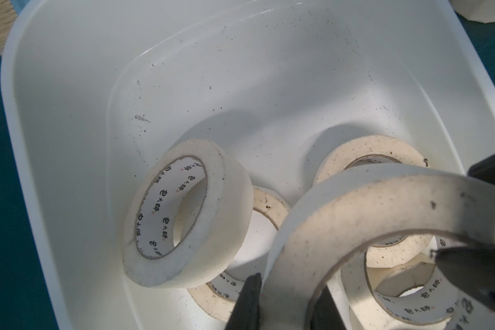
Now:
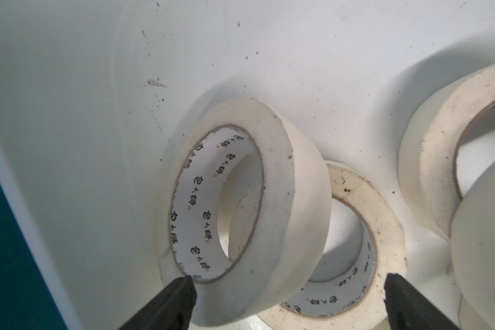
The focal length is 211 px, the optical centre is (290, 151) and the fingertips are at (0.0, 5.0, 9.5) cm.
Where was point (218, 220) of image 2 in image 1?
[174, 227]
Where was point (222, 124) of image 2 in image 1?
[186, 155]
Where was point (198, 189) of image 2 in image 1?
[162, 199]
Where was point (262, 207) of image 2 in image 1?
[202, 208]
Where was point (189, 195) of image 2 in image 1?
[154, 203]
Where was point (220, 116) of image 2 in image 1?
[185, 148]
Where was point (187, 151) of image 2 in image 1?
[158, 170]
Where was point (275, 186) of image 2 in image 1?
[211, 195]
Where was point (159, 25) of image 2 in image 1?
[151, 79]
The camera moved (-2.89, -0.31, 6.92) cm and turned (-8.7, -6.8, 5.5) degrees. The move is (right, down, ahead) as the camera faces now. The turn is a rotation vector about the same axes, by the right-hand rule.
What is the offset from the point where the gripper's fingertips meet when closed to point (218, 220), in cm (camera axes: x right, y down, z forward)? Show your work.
Match in image 1: (174, 227)
Lens distortion: small, but non-square pixels can throw off triangulation
Estimated depth ~ 17.2 cm
Right of the camera ~ -5.9 cm
Down from the camera ~ 5.3 cm
Offset = (right, down, depth) - fingertips = (-5.9, 5.3, 17.2) - (0.0, 5.0, 9.5) = (-5.9, 0.3, 7.7) cm
Would the fingertips close on that exact spot? no
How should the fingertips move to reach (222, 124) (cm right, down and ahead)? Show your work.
Match in image 1: (186, 155)
Lens distortion: small
With the camera's turn undone = (186, 155) rotated by (8.7, 6.8, -5.5) degrees = (214, 132)
Shift in x = 214 - 222 = -8 px, too small to triangulate
Estimated depth ~ 12.3 cm
Right of the camera = (x - centre x) * depth / focal length = (222 - 290) * 12.3 / 211 = -4.0 cm
Down from the camera = (y - centre y) * depth / focal length = (124 - 151) * 12.3 / 211 = -1.6 cm
Offset = (right, down, depth) - fingertips = (-4.0, -1.6, 12.3) - (0.0, 5.0, 9.5) = (-4.0, -6.6, 2.8) cm
Would the fingertips close on that exact spot? no
